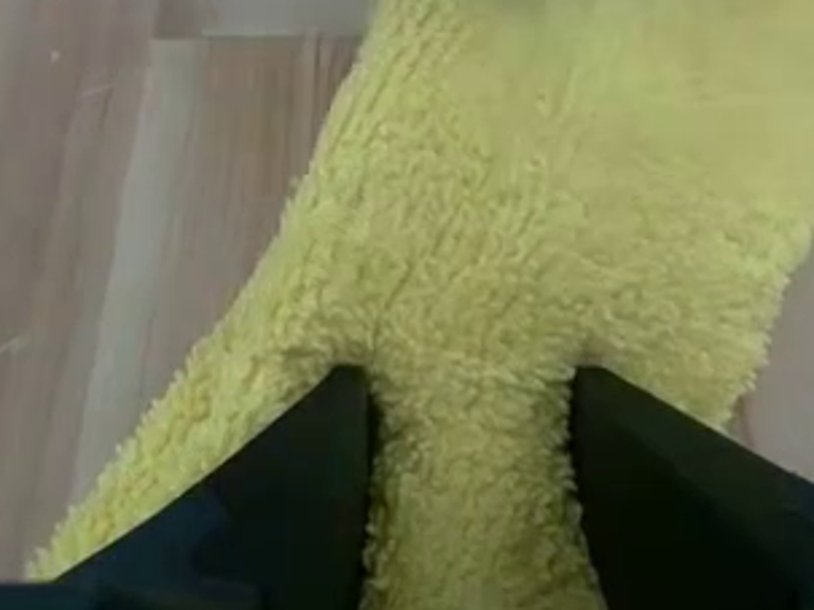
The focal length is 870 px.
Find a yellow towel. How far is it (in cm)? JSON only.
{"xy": [589, 224], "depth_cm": 10.9}
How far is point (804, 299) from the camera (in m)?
0.141
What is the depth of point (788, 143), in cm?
11.8
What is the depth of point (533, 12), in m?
0.121
